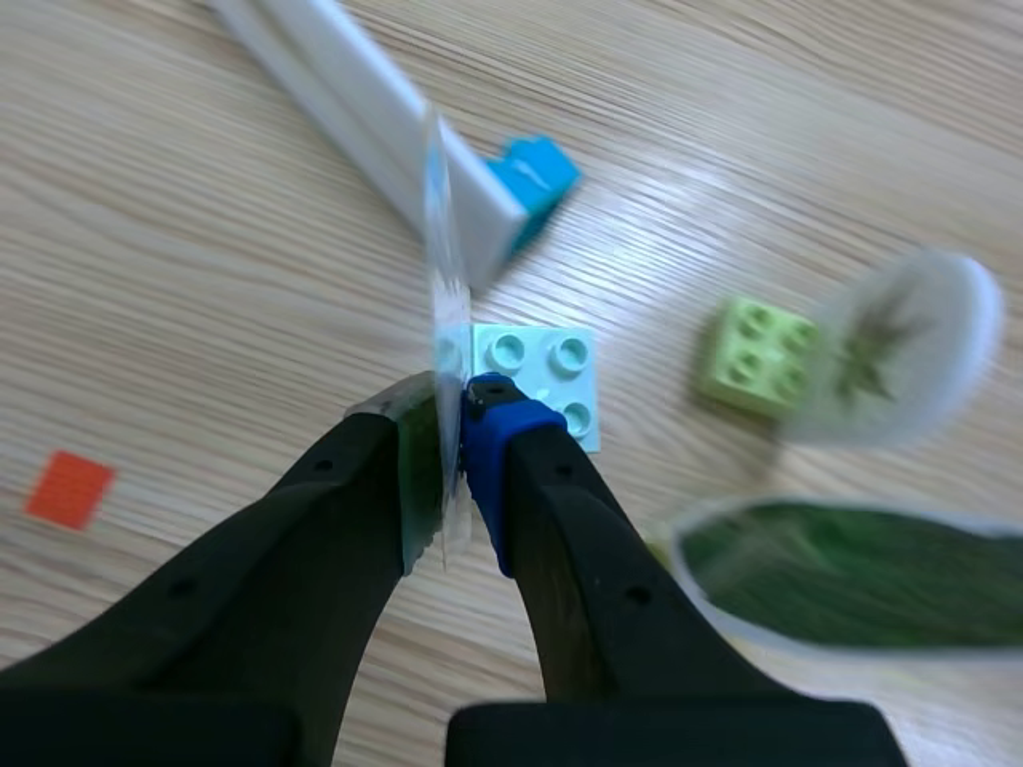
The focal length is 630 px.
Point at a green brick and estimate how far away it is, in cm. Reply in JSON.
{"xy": [761, 344], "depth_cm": 21.2}
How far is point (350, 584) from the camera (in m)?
0.090
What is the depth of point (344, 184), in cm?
22.1
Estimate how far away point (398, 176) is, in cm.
21.5
